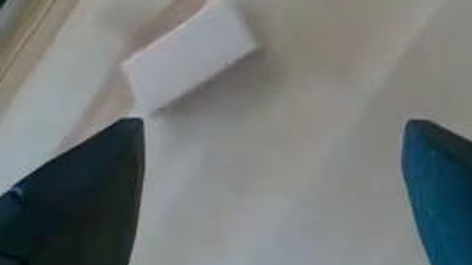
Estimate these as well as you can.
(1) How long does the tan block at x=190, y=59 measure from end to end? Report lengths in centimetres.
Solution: 6
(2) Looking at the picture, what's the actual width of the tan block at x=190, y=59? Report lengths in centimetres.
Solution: 3
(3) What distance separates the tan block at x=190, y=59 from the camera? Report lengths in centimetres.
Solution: 26
